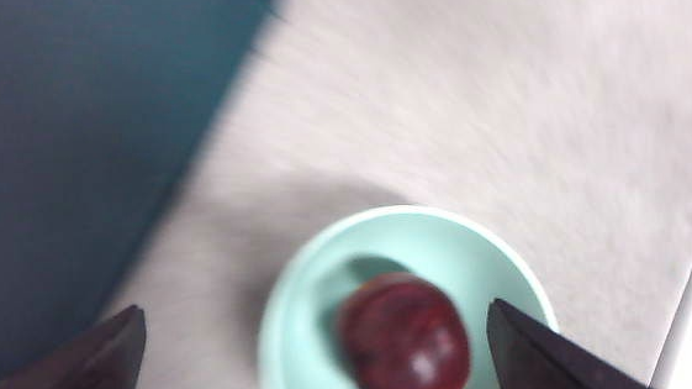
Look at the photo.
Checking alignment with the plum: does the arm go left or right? right
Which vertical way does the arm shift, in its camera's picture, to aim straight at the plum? down
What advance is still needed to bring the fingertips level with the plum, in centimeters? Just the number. 8.5
